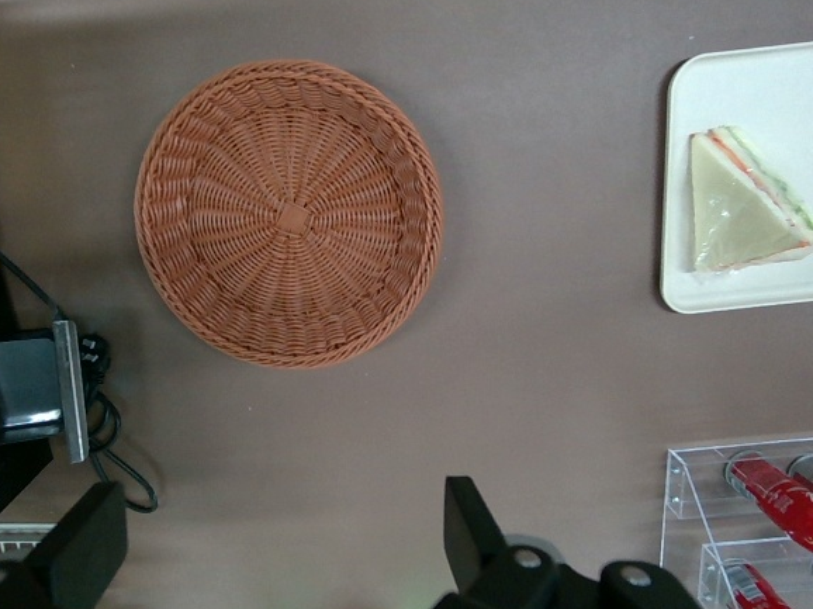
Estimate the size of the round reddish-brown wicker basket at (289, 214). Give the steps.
True span ≈ 28.9 cm
Edge pixels: (135, 213), (442, 213)
Span in the image = 442 - 135 = 307 px
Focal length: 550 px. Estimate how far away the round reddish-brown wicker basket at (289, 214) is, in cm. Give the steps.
Distance = focal length · true span / span in the image = 550 · 28.9 / 307 = 51.8 cm
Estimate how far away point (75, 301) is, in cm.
59.3
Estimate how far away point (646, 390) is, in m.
0.628
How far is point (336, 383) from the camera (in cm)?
62.1
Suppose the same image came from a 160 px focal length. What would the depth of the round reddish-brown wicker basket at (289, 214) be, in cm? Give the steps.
Distance = focal length · true span / span in the image = 160 · 28.9 / 307 = 15.1 cm
